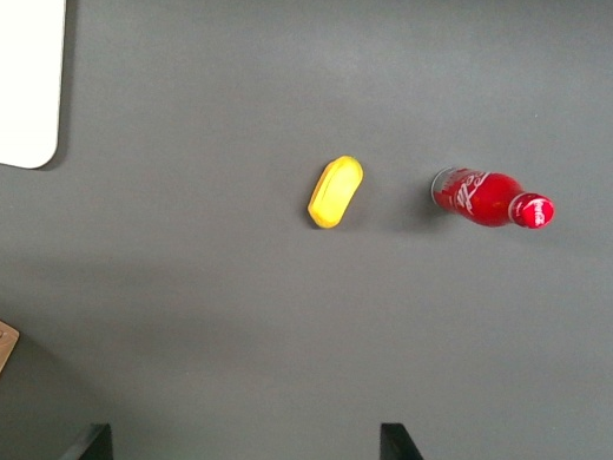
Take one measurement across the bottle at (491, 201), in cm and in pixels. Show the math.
Physical size ~ 4.9 cm
Opposite edges: (488, 226), (496, 173)
Size in the image = sqrt((496 - 488)**2 + (226 - 173)**2) = 54 px
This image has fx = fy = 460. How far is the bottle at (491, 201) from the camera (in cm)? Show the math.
Depth = focal length * physical size / size in the image = 460 * 4.9 / 54 = 41.7 cm
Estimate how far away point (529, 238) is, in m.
0.552
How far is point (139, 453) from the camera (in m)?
0.633
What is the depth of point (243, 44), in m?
0.489
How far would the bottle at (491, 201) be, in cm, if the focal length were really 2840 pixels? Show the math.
Depth = focal length * physical size / size in the image = 2840 * 4.9 / 54 = 257.7 cm
